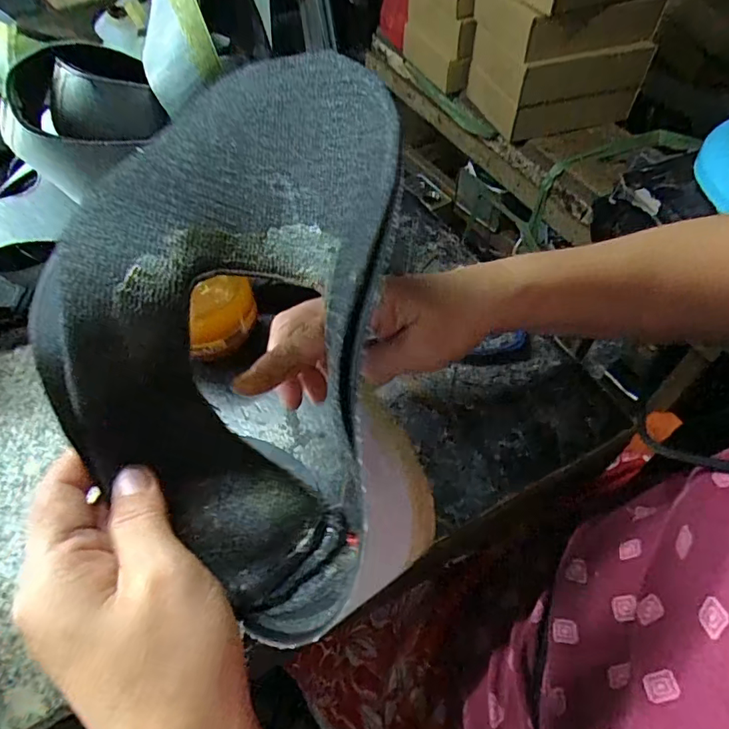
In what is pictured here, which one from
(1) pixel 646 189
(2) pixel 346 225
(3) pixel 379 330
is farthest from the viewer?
(1) pixel 646 189

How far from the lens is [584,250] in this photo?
0.310m

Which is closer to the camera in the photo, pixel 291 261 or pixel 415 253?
pixel 291 261

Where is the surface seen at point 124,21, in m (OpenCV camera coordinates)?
(-0.330, -0.470, 0.701)

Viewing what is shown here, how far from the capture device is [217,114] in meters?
0.243

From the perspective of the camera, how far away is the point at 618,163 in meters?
0.963

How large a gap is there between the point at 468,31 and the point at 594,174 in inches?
18.53

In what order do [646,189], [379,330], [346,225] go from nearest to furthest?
[346,225], [379,330], [646,189]

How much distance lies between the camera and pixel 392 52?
147.2 centimetres

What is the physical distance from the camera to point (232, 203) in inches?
9.02

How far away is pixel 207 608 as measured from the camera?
0.171m

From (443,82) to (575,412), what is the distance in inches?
55.14

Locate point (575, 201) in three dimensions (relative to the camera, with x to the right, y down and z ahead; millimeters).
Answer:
(392, -302, 950)

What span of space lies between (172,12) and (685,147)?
94.9 centimetres

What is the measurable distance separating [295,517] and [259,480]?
2.3cm

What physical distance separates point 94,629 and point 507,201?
3.893ft

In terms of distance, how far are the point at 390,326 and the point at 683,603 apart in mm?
177

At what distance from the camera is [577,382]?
36.5 cm

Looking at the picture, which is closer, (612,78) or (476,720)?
(476,720)

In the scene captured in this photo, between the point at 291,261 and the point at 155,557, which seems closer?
the point at 155,557

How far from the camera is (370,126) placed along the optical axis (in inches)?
8.12

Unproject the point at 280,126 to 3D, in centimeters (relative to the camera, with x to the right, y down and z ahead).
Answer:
(-3.9, -10.9, 23.5)

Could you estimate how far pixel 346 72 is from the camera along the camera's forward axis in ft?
0.727
